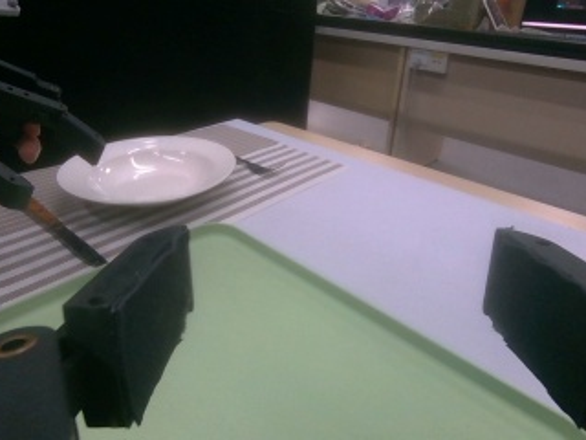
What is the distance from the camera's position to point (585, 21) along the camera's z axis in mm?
1122

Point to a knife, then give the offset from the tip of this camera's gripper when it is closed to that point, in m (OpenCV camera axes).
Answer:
(65, 233), offset (-0.253, 0.008, 0.313)

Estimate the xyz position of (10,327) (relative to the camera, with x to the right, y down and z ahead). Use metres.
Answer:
(-0.217, 0.082, 0.308)

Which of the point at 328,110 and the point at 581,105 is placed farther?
the point at 328,110

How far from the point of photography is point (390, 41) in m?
1.223

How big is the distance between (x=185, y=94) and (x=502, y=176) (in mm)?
942

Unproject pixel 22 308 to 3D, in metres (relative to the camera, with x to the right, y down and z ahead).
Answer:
(-0.213, 0.070, 0.317)

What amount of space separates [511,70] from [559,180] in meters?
0.334

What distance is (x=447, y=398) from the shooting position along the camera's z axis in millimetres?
266

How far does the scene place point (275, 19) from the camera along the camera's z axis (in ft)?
2.973

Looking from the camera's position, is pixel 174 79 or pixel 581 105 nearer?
pixel 174 79

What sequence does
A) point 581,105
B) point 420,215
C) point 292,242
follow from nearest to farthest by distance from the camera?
point 292,242 → point 420,215 → point 581,105

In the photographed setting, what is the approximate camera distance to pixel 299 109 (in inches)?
41.29

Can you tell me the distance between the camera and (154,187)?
0.517 m

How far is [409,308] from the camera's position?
0.346 metres

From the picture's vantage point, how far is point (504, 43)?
102.7cm

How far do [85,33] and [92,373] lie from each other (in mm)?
741

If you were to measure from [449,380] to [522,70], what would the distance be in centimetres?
106.4

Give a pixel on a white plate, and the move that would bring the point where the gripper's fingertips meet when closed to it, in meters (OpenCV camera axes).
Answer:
(147, 169), offset (-0.212, -0.076, 0.441)
